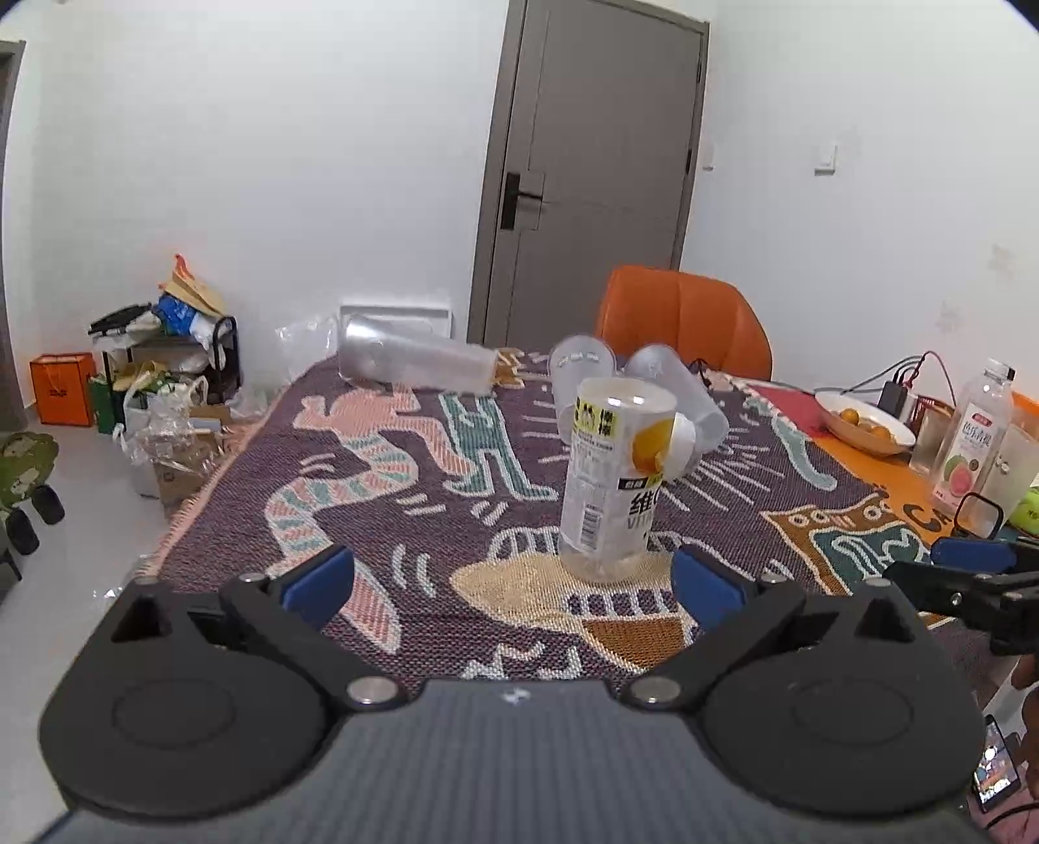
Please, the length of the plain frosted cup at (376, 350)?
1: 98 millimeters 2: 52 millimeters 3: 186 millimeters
3
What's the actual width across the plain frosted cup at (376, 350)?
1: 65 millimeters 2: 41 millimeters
1
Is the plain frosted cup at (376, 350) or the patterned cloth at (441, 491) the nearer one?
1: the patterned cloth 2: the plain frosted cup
1
